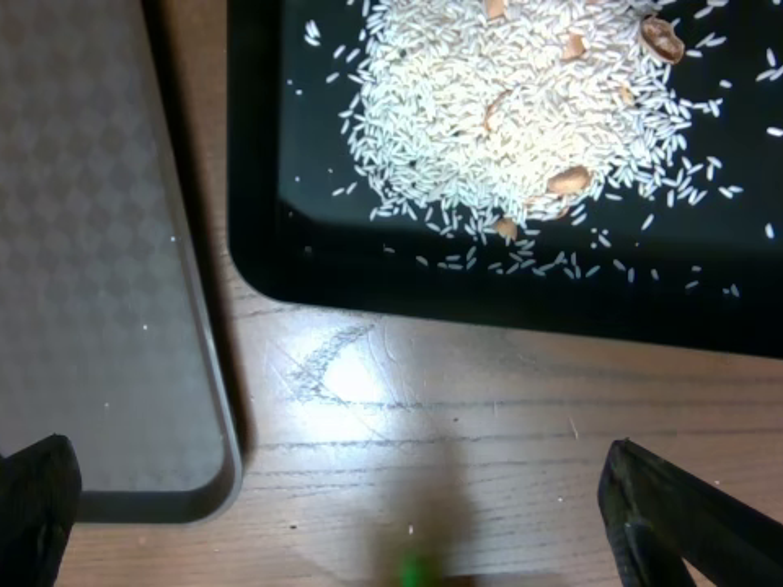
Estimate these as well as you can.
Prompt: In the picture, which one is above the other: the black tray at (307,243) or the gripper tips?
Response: The black tray at (307,243)

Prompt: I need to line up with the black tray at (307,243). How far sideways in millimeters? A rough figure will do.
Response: Left by 13 millimetres

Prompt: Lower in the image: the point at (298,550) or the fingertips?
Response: The point at (298,550)

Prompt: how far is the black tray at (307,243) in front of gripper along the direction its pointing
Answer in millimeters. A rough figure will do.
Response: 164 millimetres

